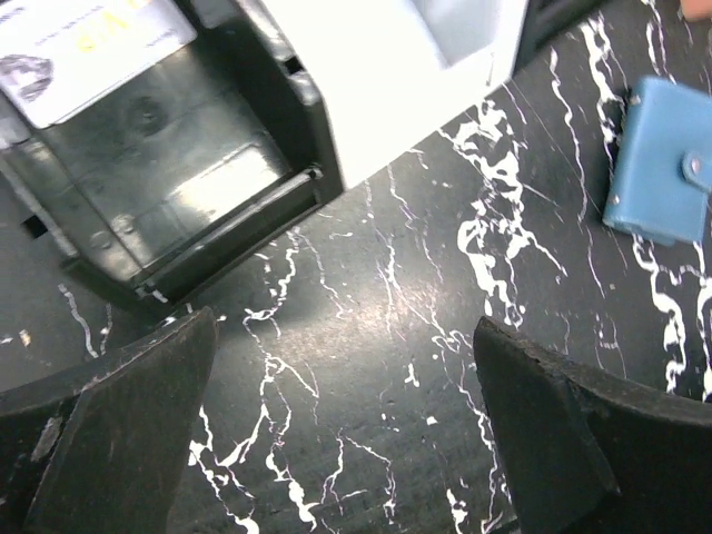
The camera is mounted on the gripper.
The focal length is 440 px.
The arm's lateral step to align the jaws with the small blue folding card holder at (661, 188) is 22.1 cm to the right.
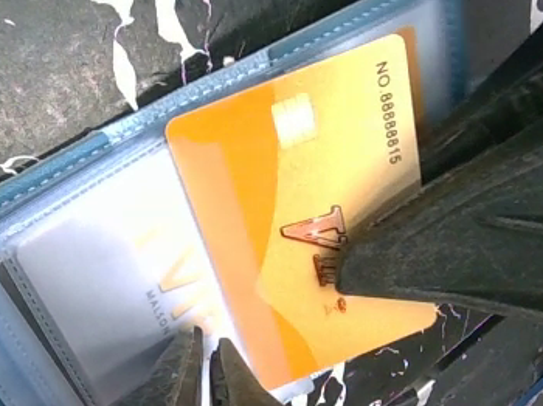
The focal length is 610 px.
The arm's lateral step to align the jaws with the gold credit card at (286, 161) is 1.8 cm to the right.
